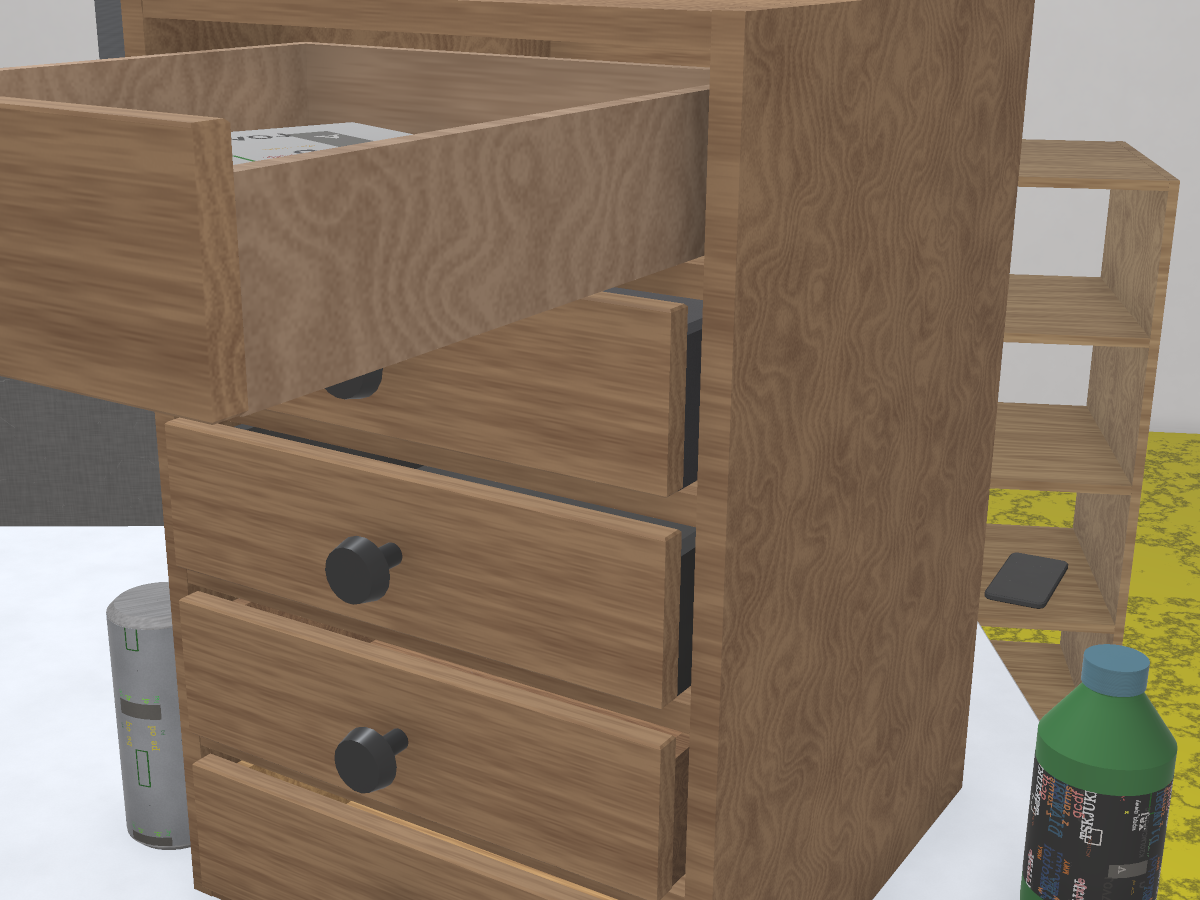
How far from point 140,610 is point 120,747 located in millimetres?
80

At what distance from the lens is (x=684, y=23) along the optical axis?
1.755 ft

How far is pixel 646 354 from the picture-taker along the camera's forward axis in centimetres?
56.4

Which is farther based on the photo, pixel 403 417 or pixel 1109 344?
pixel 1109 344

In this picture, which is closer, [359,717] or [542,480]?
[542,480]

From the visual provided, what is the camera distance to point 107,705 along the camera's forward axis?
0.99 metres

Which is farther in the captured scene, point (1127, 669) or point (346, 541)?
point (1127, 669)

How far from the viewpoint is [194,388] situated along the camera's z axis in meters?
0.37

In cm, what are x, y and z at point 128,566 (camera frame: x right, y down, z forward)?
(-35.5, 8.8, 120.4)

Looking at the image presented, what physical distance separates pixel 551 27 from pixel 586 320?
10.4 cm

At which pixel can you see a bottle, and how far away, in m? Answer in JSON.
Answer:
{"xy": [1100, 787], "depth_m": 0.745}

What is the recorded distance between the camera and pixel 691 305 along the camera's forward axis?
2.802 feet

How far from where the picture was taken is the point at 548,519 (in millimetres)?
607

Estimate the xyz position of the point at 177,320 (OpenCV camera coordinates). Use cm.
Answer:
(-9.8, -3.0, 37.0)

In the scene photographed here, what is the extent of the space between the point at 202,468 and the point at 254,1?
0.20 metres

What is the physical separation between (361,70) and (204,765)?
33.3cm

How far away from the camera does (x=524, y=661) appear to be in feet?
2.08

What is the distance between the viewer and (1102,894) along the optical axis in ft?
2.50
